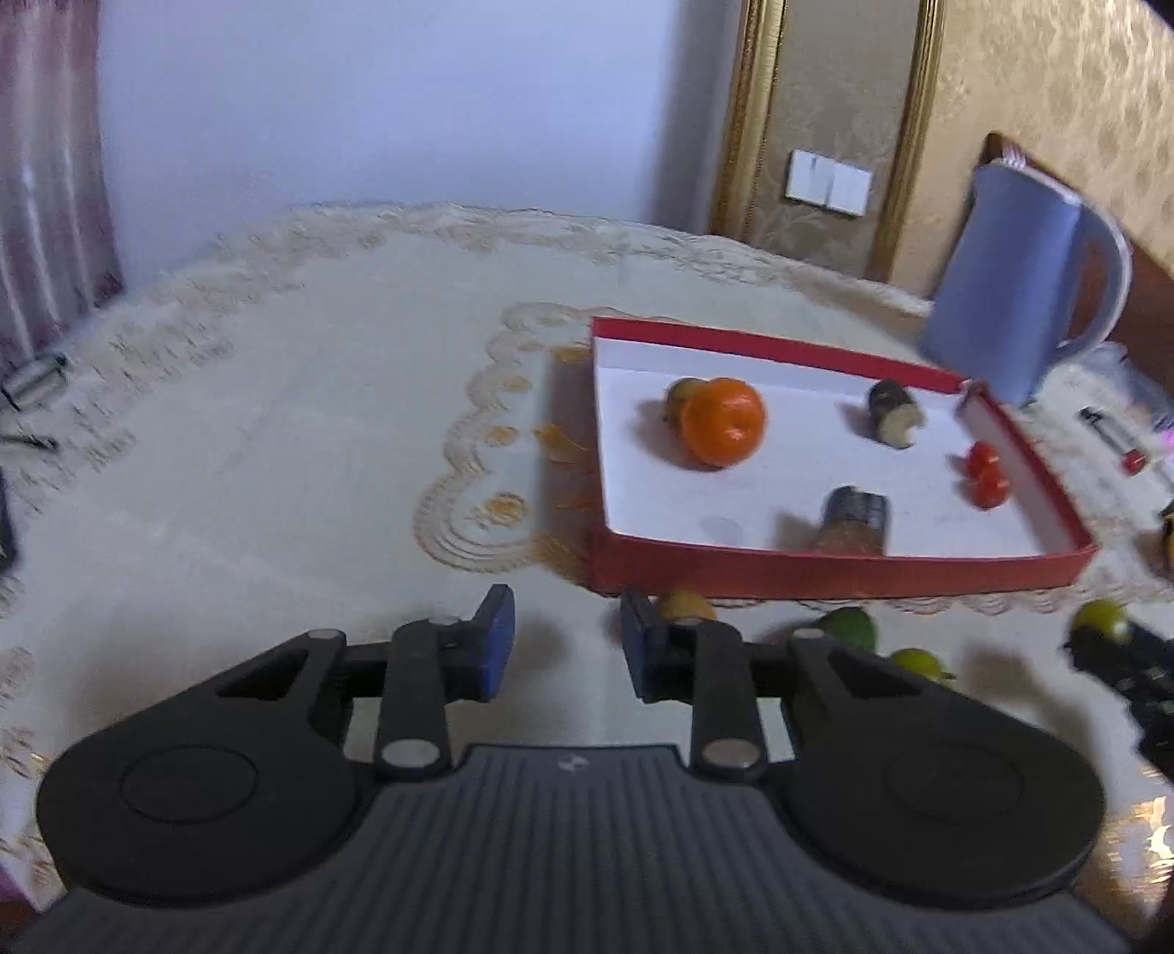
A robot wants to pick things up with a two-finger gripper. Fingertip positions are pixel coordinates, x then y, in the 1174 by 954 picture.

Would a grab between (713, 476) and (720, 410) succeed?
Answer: Yes

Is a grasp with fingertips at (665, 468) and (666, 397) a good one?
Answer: No

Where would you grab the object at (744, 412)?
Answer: [[650, 416], [787, 467]]

